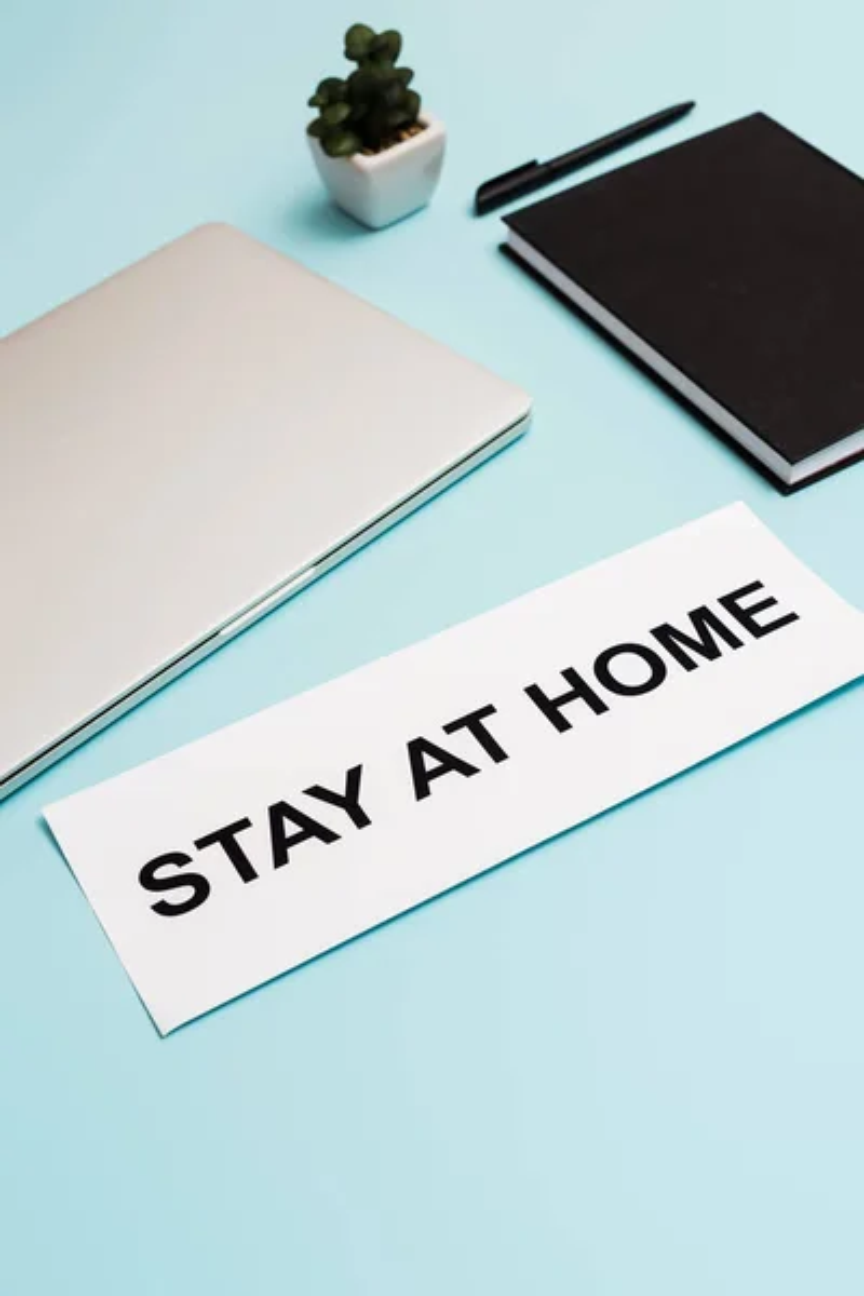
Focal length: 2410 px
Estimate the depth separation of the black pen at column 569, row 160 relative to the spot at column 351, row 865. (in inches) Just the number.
12.0
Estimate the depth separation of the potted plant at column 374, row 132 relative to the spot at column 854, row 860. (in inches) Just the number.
9.6
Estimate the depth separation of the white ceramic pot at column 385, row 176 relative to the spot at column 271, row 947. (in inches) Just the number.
10.9
